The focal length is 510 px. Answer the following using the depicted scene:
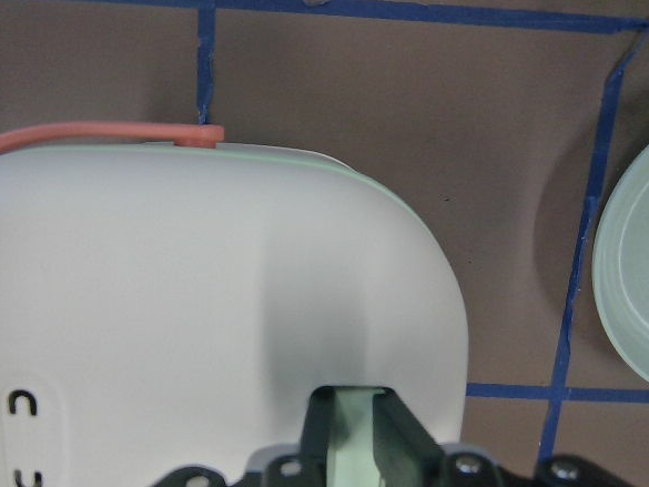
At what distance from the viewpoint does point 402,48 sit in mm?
297

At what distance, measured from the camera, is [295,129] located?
0.306m

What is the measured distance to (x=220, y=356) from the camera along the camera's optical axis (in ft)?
0.494

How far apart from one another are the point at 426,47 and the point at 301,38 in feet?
0.240

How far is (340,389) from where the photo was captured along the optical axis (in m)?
0.157

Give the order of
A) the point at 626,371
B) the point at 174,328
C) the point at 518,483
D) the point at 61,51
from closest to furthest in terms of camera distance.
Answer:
1. the point at 518,483
2. the point at 174,328
3. the point at 61,51
4. the point at 626,371

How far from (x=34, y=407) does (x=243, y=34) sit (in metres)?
0.224

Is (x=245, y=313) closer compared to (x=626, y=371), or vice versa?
(x=245, y=313)

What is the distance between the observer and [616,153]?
0.315 meters

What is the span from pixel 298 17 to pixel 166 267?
20.2cm

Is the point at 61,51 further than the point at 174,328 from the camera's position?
Yes

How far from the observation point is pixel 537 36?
29.7 centimetres

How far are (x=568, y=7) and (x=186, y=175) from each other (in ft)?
0.851

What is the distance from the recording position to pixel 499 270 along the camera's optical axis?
1.083 feet

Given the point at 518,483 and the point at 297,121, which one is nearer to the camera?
the point at 518,483

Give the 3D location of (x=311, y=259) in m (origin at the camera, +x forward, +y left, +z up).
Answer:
(0.148, 0.004, -0.004)

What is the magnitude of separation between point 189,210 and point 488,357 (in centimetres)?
26.2

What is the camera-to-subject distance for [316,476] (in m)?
0.107

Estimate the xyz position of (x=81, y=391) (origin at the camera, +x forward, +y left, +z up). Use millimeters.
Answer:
(151, 71, -43)

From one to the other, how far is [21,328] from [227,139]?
0.184 meters

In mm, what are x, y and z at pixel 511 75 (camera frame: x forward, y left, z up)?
(302, -111, 99)

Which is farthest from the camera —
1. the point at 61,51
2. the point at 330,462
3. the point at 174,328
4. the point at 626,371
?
the point at 626,371

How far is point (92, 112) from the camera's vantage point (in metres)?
0.301
